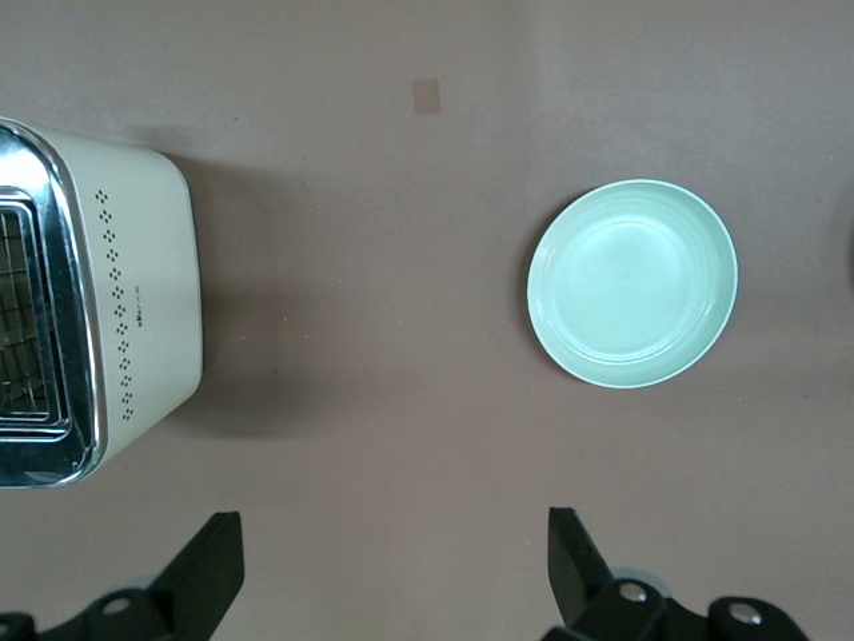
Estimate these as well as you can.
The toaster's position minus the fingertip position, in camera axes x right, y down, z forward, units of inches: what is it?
(-8.3, -4.1, 7.1)

